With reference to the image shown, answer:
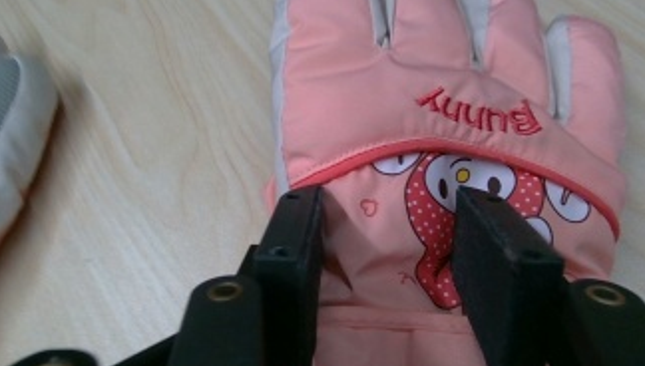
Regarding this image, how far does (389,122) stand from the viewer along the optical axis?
9.5 centimetres

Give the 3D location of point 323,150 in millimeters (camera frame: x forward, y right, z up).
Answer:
(96, 0, 7)

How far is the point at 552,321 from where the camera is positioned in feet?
0.220

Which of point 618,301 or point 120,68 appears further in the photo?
point 120,68

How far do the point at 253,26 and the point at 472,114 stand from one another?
12.3cm

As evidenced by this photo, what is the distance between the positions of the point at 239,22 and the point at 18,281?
131 millimetres

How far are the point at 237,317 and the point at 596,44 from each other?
0.121 meters

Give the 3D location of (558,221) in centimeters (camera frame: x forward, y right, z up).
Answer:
(9.1, 5.1, -0.8)

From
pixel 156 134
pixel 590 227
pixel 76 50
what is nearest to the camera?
pixel 590 227

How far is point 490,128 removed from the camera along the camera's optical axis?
9.5 centimetres

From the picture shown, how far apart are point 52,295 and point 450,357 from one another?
138 millimetres

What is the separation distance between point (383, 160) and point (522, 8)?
0.228 feet

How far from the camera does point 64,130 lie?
0.184 metres

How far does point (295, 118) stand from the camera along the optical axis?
9.9 cm

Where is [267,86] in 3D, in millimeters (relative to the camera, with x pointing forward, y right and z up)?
(174, -21, 38)

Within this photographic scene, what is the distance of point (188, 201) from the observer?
0.159m

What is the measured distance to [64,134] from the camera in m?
0.183

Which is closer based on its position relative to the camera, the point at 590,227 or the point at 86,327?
the point at 590,227

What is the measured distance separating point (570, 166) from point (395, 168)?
39mm

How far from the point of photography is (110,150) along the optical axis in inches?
6.90

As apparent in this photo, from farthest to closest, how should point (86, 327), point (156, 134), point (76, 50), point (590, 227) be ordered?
point (76, 50) → point (156, 134) → point (86, 327) → point (590, 227)

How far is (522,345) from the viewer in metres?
0.069

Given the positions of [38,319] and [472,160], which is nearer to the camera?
[472,160]
